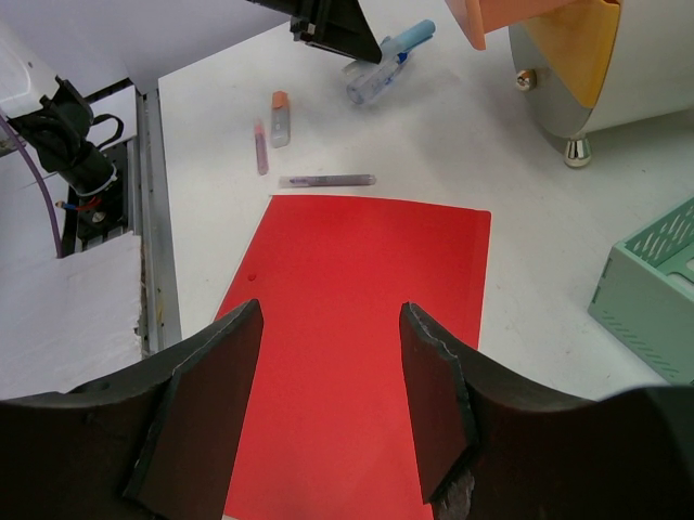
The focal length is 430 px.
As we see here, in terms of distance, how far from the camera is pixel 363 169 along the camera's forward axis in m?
0.508

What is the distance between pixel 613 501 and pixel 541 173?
451mm

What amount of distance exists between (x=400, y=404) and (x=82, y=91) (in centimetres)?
86.0

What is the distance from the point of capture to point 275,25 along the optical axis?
0.843 meters

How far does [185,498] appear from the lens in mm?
83

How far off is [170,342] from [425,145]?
36.1 cm

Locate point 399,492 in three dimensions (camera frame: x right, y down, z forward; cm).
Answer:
(3.6, 15.8, 29.4)

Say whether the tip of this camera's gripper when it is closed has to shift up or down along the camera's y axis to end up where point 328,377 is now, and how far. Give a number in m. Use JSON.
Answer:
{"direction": "down", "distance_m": 0.076}

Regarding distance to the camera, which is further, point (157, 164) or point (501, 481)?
point (157, 164)

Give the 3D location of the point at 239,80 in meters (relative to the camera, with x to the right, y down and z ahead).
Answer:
(-0.185, -0.317, 0.720)

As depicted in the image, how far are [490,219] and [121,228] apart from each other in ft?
1.536

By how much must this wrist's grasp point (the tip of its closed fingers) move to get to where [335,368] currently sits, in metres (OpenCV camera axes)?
(-0.004, 0.070, 0.208)

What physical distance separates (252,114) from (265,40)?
0.238 metres

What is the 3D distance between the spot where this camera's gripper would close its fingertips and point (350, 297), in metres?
0.247

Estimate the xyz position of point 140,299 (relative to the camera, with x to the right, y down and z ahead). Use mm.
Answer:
(-232, 37, 474)

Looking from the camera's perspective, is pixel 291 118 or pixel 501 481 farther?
pixel 291 118

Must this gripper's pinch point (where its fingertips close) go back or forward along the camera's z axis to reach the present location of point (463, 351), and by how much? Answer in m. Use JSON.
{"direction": "back", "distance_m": 0.050}

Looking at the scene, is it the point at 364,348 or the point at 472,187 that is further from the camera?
the point at 472,187

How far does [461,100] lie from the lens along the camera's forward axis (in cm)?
53.8

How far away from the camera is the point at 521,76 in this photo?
0.434 m

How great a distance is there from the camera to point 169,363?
91 millimetres

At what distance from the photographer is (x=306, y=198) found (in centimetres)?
47.9

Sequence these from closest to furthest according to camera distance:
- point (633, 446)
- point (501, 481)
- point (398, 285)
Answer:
point (633, 446) → point (501, 481) → point (398, 285)

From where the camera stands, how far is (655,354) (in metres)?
0.292

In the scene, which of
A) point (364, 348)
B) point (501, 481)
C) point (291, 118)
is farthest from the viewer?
point (291, 118)

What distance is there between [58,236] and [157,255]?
0.173 metres

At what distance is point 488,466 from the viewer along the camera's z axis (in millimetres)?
61
